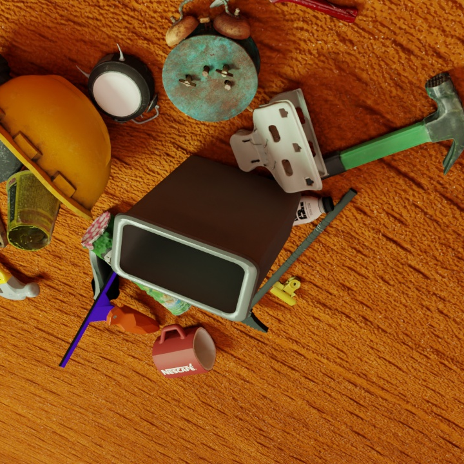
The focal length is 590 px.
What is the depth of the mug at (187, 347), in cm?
116.5
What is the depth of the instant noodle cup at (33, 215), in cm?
96.9
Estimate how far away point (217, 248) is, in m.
0.76
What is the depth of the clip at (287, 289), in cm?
102.0
